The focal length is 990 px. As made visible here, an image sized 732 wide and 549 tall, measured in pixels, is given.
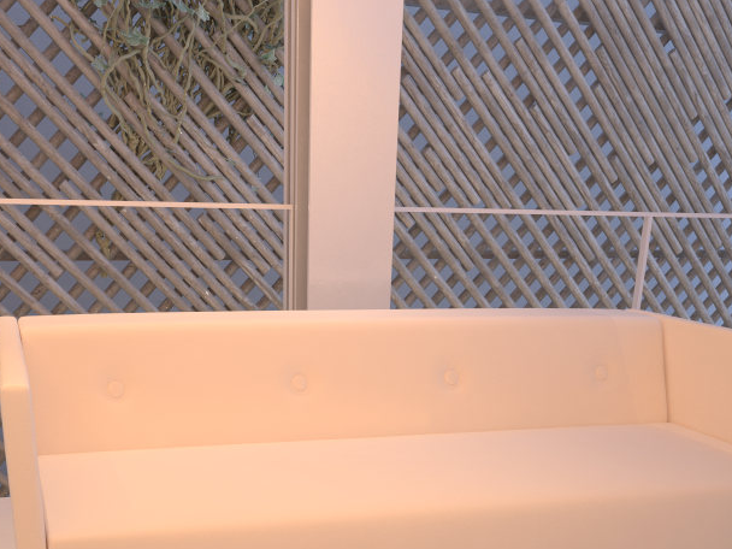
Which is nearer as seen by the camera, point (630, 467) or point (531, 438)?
point (630, 467)

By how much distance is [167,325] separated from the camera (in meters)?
1.31

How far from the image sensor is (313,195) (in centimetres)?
174

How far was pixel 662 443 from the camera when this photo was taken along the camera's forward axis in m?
1.33

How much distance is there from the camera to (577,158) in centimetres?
530

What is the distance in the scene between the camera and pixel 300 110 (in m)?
1.81

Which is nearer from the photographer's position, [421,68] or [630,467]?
[630,467]

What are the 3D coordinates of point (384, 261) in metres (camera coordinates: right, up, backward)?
(0.03, 0.02, -1.79)

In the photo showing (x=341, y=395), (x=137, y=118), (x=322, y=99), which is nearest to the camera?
(x=341, y=395)

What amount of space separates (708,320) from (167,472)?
11.6 ft

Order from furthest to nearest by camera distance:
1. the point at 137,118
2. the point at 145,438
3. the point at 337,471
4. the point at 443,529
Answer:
the point at 137,118 → the point at 145,438 → the point at 337,471 → the point at 443,529

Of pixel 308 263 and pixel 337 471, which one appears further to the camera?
pixel 308 263

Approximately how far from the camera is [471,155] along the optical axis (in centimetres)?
369

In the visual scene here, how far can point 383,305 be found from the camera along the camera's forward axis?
5.91 feet

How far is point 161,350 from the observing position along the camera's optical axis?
1.30 m

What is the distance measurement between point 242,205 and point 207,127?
1.53 meters

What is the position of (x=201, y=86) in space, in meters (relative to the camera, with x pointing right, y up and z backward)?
(-0.49, 0.53, -3.27)

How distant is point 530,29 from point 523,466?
2.77m

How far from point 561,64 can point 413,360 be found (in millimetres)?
2670

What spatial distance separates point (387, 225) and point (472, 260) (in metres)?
1.99

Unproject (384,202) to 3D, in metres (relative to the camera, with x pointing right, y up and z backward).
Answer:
(0.03, 0.11, -1.79)

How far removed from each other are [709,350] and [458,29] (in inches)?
148

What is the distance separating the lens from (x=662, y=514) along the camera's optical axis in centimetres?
114
